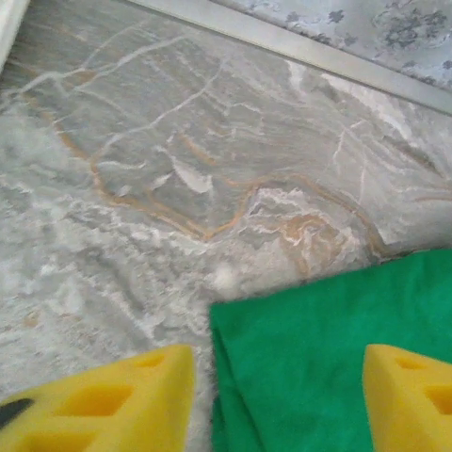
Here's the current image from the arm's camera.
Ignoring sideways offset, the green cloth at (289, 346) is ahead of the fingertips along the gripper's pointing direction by 11.1 cm.
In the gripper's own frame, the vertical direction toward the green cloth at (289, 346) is down.
